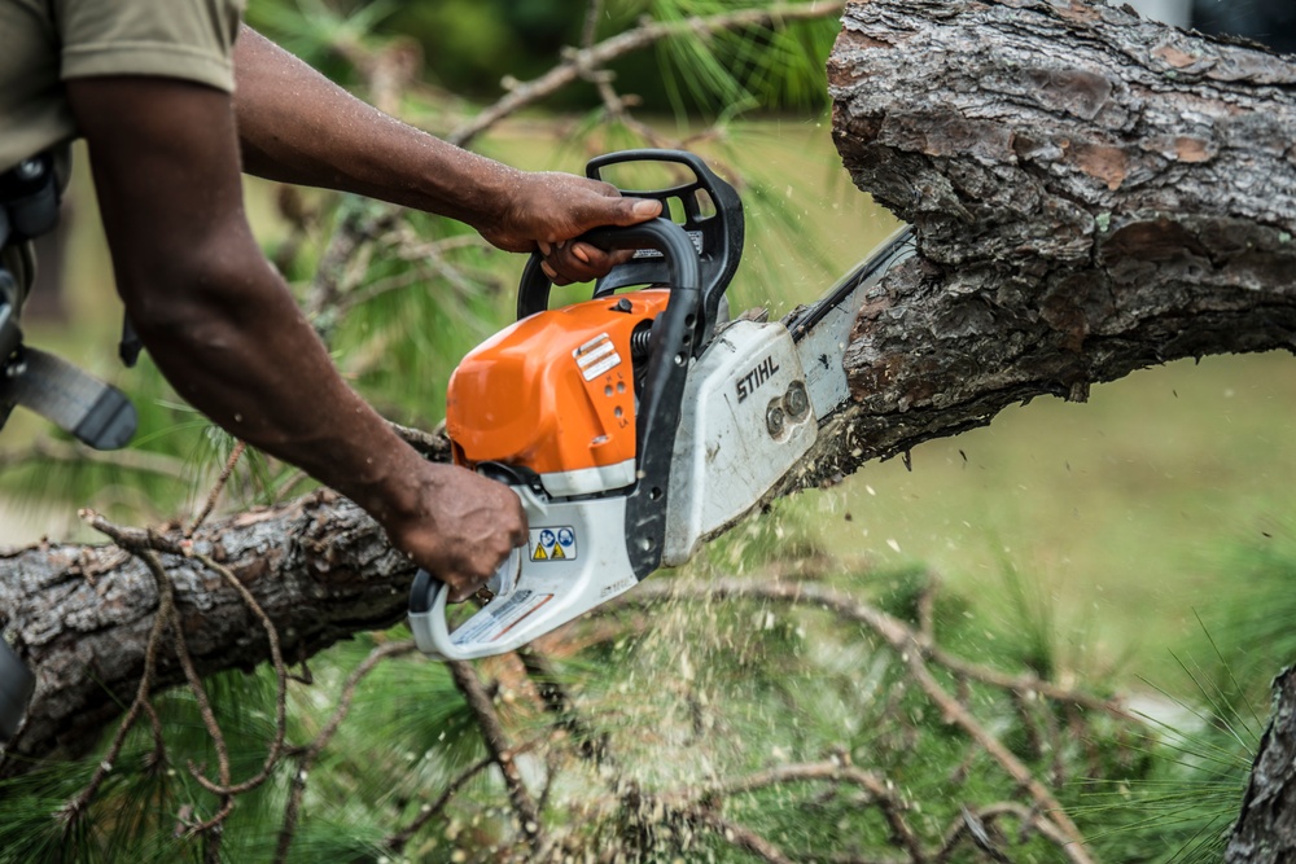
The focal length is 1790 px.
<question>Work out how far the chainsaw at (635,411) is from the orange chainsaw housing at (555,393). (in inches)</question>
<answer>2.9 inches or so.</answer>
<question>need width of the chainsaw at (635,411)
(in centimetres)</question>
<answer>It measures about 20.9 centimetres.</answer>
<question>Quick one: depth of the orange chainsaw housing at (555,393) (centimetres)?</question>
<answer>Depth: 118.6 centimetres.</answer>
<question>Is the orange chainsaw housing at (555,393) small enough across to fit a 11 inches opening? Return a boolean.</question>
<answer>True</answer>
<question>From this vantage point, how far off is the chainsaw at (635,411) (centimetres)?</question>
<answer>That's 123.7 centimetres.</answer>
